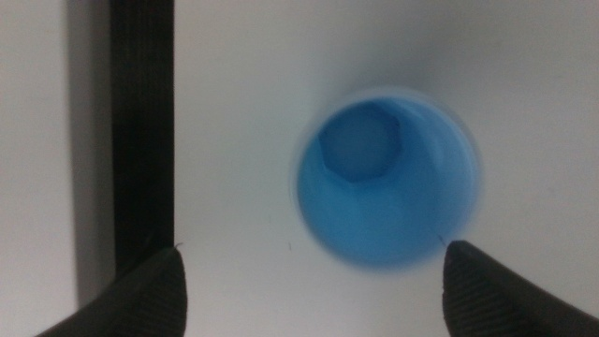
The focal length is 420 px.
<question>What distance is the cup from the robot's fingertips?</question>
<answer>Around 11.8 cm, I'd say.</answer>
